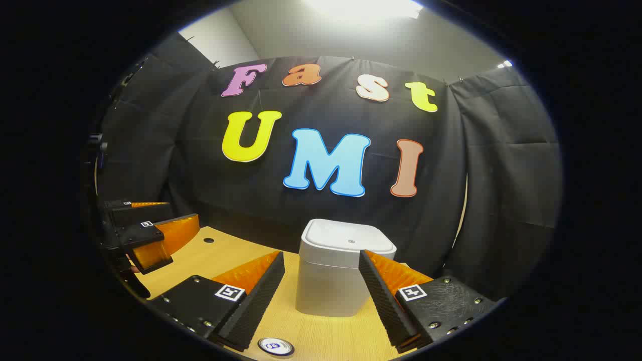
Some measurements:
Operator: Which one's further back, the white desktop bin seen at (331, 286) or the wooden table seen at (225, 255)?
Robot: the wooden table
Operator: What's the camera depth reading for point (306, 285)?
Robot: 285 millimeters
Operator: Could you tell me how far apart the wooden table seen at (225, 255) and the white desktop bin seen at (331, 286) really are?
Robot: 496 millimeters
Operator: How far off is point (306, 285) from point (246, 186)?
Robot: 582 millimeters
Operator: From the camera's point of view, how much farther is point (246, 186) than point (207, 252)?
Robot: 213 millimeters
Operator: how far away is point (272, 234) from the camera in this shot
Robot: 712 millimeters
